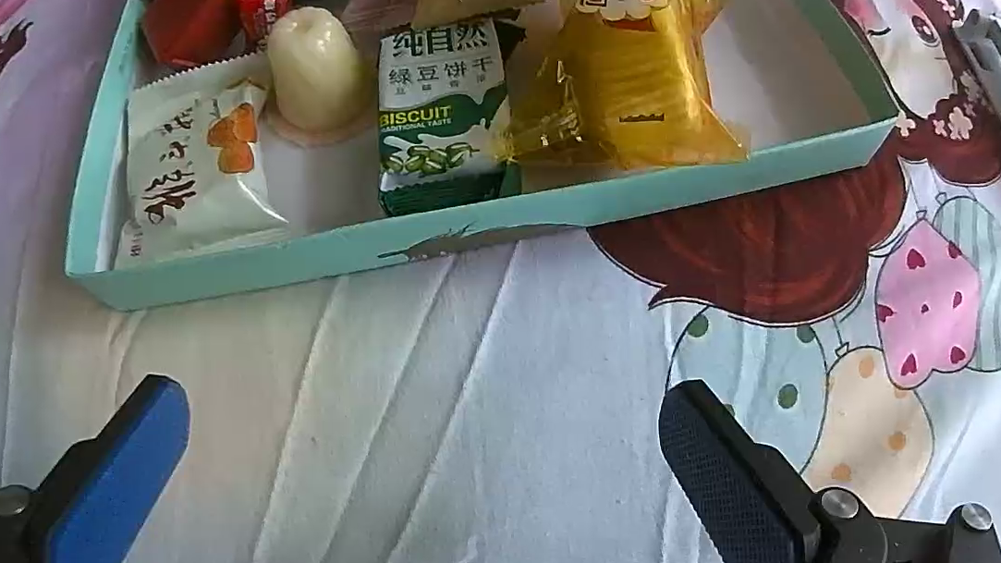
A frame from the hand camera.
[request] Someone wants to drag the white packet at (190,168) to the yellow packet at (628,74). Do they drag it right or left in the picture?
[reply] Right.
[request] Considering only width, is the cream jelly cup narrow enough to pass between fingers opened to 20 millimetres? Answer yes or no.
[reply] No.
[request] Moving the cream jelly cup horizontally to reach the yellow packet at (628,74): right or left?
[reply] Right.
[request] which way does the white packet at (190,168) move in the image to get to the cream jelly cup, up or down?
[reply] Up.
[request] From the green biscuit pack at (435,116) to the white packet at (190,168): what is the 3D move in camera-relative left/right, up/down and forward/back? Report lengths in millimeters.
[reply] Left 82 millimetres; down 14 millimetres; forward 10 millimetres.
